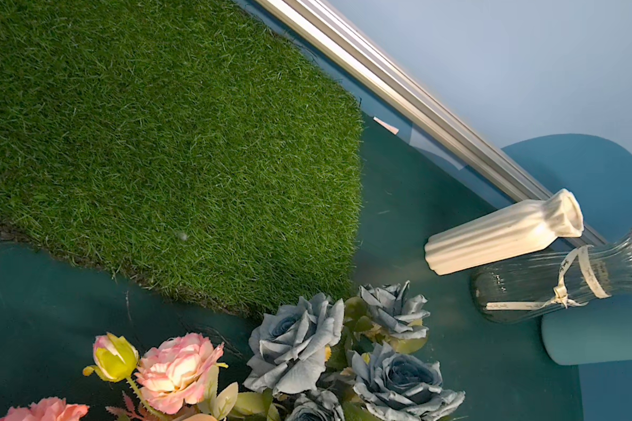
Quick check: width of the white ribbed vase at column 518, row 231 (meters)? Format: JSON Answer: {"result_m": 0.057}
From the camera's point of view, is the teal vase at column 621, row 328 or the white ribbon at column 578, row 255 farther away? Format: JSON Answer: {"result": "teal vase"}
